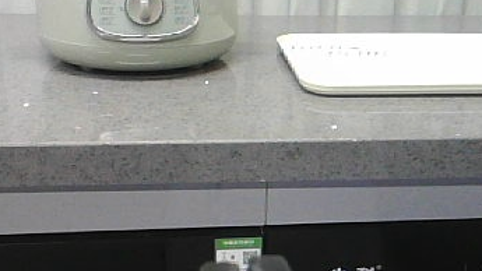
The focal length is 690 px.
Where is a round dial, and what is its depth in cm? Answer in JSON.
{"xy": [144, 6], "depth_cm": 72.7}
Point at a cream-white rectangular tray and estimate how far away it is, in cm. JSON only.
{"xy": [333, 63], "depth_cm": 85.2}
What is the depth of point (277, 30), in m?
1.068
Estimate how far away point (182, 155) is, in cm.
59.4
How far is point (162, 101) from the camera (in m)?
0.701
